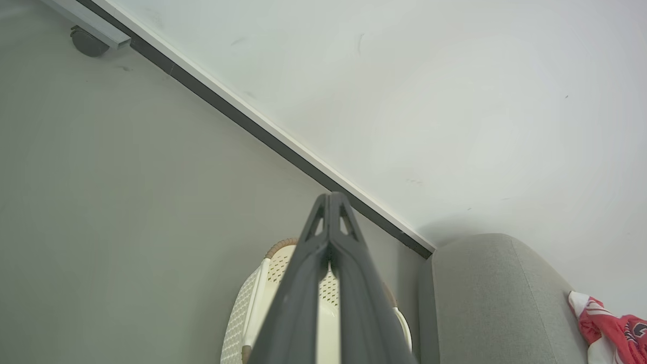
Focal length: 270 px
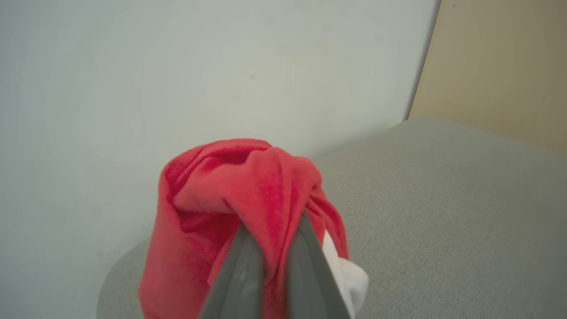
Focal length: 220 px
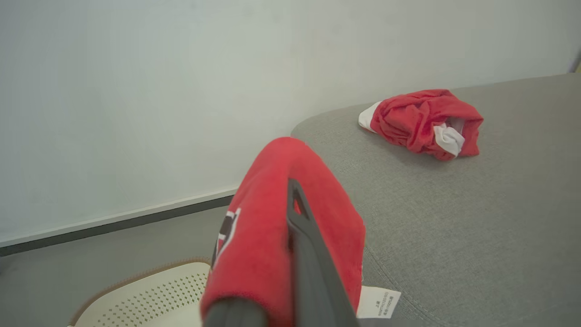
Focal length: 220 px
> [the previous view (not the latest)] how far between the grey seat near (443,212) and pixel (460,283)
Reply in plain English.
I'd say 13.7 cm.
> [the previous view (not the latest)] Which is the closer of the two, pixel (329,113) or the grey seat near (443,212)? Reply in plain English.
It looks like the grey seat near (443,212) is nearer.
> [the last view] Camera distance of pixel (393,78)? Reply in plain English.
Looks like 68.8 cm.
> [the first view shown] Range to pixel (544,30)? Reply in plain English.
Roughly 45.5 cm.
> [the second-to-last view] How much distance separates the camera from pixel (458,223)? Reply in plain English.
About 36.0 cm.
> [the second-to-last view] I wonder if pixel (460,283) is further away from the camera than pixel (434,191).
nope
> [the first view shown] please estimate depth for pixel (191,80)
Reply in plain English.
I'd estimate 63.7 cm.
